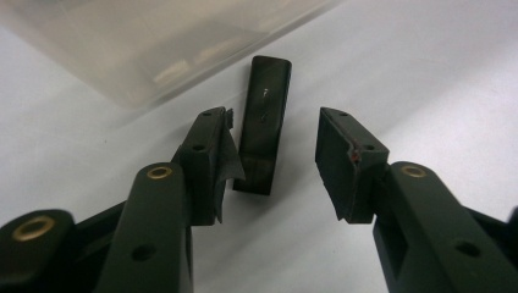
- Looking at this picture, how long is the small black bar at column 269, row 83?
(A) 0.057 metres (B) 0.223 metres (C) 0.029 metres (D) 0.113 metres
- (A) 0.057 metres
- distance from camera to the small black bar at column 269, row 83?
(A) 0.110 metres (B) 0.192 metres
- (A) 0.110 metres
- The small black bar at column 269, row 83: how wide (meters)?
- 0.015 metres
